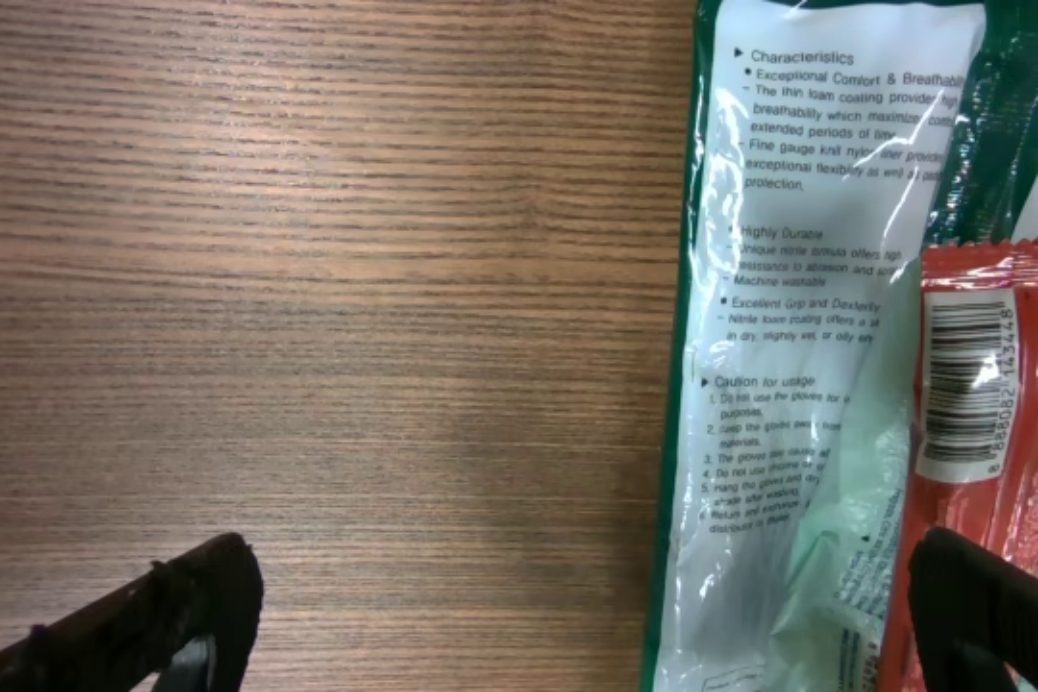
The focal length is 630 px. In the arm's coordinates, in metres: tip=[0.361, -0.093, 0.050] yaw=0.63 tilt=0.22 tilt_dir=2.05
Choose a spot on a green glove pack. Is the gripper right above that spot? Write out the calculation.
Green glove pack: pixel (815, 289)
Going straight down, the gripper lands at: (573, 425)
Offset right in the image ≈ 0.052 m
Offset up in the image ≈ 0.037 m
Image right, in the arm's axes = (cos(yaw), sin(yaw)) = (cos(0.63), sin(0.63)) = (0.808, 0.589)
Image up, in the arm's axes = (-sin(yaw), cos(yaw)) = (-0.589, 0.808)
Move = offset right × image right + offset up × image up = 0.052 × (0.808, 0.589) + 0.037 × (-0.589, 0.808) = (0.020, 0.061) m
Goal = tip + move = (0.361, -0.093) + (0.020, 0.061) = (0.381, -0.032) m
Distance to move = √(0.020² + 0.061²) = 0.064 m
Lined up (within 0.02 m)? 0.064 ≥ 0.02, so no
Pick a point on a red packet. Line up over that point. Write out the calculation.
Red packet: pixel (998, 423)
Going straight down, the gripper lands at: (573, 425)
Offset right in the image ≈ 0.069 m
Offset up in the image ≈ 0.020 m
Image right, in the arm's axes = (cos(yaw), sin(yaw)) = (cos(0.63), sin(0.63)) = (0.808, 0.589)
Image up, in the arm's axes = (-sin(yaw), cos(yaw)) = (-0.589, 0.808)
Move = offset right × image right + offset up × image up = 0.069 × (0.808, 0.589) + 0.020 × (-0.589, 0.808) = (0.044, 0.057) m
Goal = tip + move = (0.361, -0.093) + (0.044, 0.057) = (0.405, -0.036) m
Distance to move = √(0.044² + 0.057²) = 0.072 m
Lined up already (within 0.02 m)? 0.072 ≥ 0.02, so no
